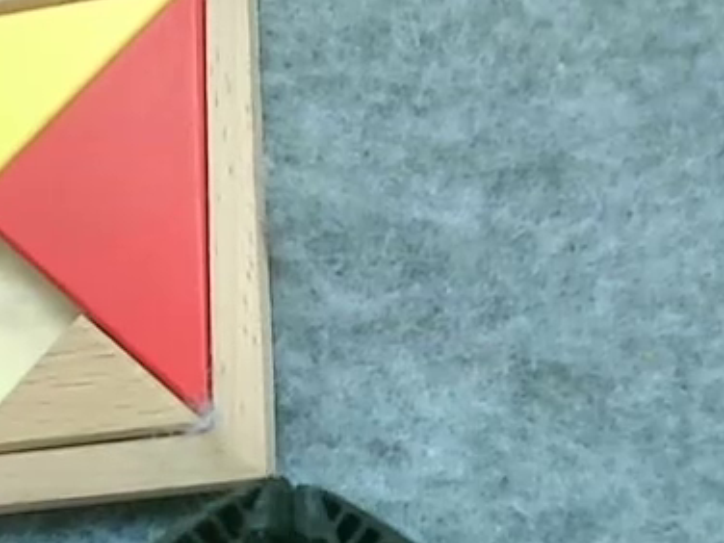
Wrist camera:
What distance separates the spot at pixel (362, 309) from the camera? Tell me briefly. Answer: Somewhere near 6.2in.
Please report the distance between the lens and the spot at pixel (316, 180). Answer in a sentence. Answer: It's 6.7in away.
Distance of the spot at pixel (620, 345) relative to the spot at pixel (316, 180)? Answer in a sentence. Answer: I get 2.5in.
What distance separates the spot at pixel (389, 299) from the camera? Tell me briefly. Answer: 6.2in, roughly.
